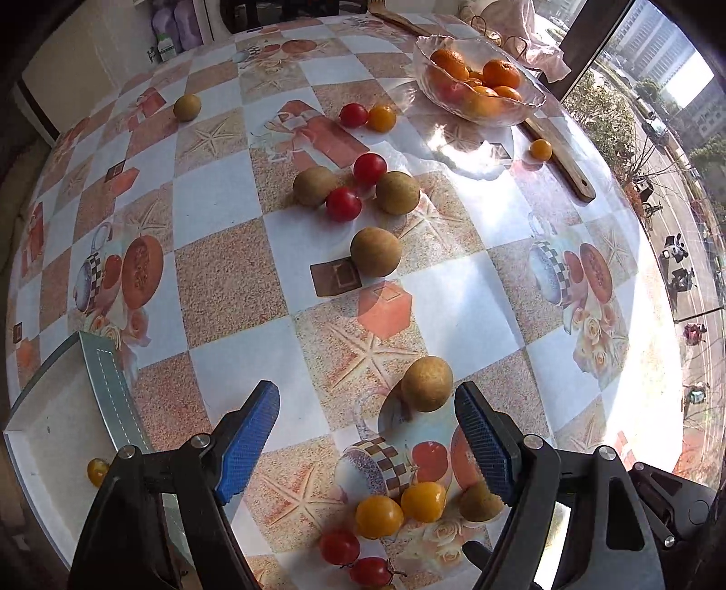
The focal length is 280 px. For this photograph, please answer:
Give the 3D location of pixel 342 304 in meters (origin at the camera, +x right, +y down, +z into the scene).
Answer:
(-0.012, -0.003, 0.149)

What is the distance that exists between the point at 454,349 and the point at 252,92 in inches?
10.71

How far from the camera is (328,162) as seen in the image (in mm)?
170

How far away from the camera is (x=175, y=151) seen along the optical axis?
6.49 inches

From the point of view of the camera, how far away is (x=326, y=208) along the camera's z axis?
162mm

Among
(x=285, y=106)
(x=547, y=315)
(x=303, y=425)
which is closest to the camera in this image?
(x=303, y=425)

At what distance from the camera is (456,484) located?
132mm

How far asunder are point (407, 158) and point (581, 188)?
0.172 metres

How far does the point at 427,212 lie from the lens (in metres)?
0.169

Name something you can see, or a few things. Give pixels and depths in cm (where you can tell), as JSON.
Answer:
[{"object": "wooden board", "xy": [567, 159], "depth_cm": 19.2}, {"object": "patterned tablecloth", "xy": [227, 218], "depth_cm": 15.5}, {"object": "white tray", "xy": [55, 436]}]

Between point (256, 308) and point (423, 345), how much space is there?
93 millimetres

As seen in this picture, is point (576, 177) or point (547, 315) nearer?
point (547, 315)

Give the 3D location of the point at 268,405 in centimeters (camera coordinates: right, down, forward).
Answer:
(-3.9, 3.9, 10.4)

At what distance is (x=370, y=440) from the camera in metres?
0.135

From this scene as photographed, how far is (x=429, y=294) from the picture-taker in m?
0.155

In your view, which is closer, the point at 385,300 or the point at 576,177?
the point at 385,300

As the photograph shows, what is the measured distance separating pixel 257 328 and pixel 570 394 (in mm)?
205

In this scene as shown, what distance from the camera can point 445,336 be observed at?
15.1 centimetres
